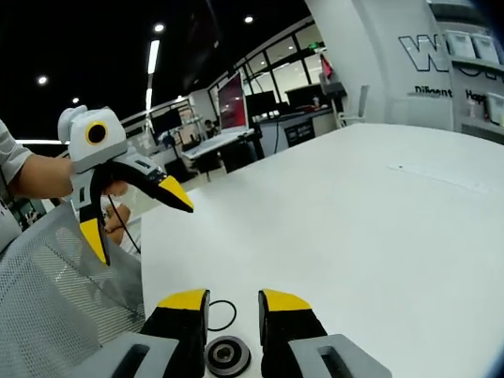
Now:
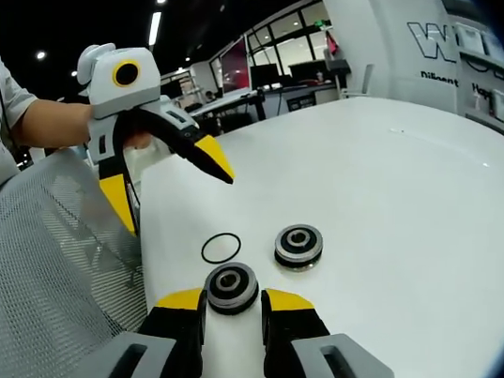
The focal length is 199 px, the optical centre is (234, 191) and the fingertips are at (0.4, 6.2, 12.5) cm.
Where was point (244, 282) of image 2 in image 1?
[237, 355]
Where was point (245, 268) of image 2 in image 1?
[239, 343]
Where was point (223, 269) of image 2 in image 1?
[220, 342]
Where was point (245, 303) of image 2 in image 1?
[238, 371]
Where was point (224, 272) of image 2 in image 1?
[220, 345]
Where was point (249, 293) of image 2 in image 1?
[242, 362]
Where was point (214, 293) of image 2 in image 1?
[212, 362]
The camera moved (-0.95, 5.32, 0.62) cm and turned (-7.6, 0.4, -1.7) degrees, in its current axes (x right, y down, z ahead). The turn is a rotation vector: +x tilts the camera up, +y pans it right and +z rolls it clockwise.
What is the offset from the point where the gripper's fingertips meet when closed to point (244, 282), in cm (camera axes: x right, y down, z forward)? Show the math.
Same point in image 1: (237, 355)
Lens distortion: too large to triangulate
Depth by eye ≈ 13.8 cm
Right of the camera ≈ 0.8 cm
Down from the camera ≈ 6.9 cm
From the fingertips = (right, down, depth) − fingertips = (0.8, 6.9, 13.8) − (0.4, 6.2, 12.5) = (0.4, 0.7, 1.3) cm
Between the fingers? maybe
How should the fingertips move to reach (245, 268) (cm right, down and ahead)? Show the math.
Same point in image 1: (239, 343)
Lens distortion: too large to triangulate
Depth by eye ≈ 15.0 cm
Right of the camera ≈ 0.9 cm
Down from the camera ≈ 6.2 cm
From the fingertips = (right, down, depth) − fingertips = (0.9, 6.2, 15.0) − (0.4, 6.2, 12.5) = (0.5, 0.0, 2.5) cm
Between the fingers? no
